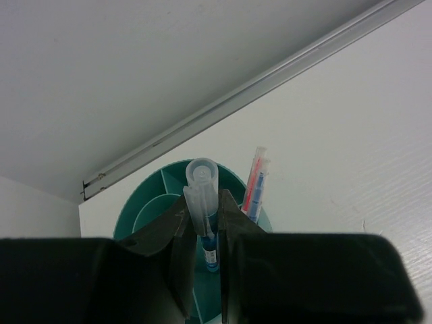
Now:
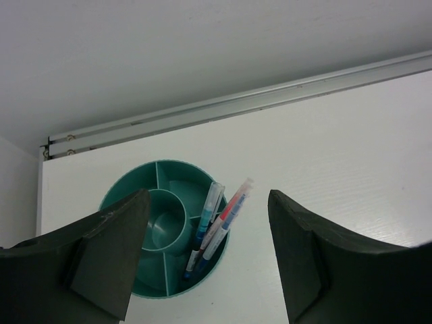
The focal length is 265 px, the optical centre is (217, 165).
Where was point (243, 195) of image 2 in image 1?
[260, 174]
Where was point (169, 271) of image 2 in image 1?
[198, 292]
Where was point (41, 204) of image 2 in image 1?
hidden
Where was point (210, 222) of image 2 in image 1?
hidden
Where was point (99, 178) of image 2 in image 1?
hidden
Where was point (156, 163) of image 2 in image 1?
[161, 171]
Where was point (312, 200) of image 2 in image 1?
[373, 168]
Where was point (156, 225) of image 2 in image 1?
hidden
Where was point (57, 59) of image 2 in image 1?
[61, 100]
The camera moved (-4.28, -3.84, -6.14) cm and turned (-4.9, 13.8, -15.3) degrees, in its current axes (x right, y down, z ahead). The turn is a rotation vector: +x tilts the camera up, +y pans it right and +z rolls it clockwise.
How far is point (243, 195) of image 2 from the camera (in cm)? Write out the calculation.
Match in image 1: (260, 174)
Lens distortion: small
With the camera's turn undone = (260, 174) rotated by (4.9, -13.8, 15.3) degrees = (196, 154)
Disparity in x = 196 - 243 = -47 px
Pixels from centre = 196 - 217 = -21 px
Depth = (focal length * move right - pixels from centre * move ahead) / disparity = (265 * (-4.28) - (-21) * (-6.14)) / (-47) = (-1134.2 - 128.94) / (-47) = -1263.14 / (-47) = 26.9 cm
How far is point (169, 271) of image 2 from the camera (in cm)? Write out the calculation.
Match in image 1: (198, 292)
Lens distortion: small
With the camera's turn undone = (198, 292) rotated by (4.9, -13.8, 15.3) degrees = (103, 254)
Disparity in x = 103 - 169 = -66 px
Pixels from centre = 103 - 217 = -114 px
Depth = (focal length * move right - pixels from centre * move ahead) / disparity = (265 * (-4.28) - (-114) * (-6.14)) / (-66) = (-1134.2 - 699.96) / (-66) = -1834.16 / (-66) = 27.8 cm
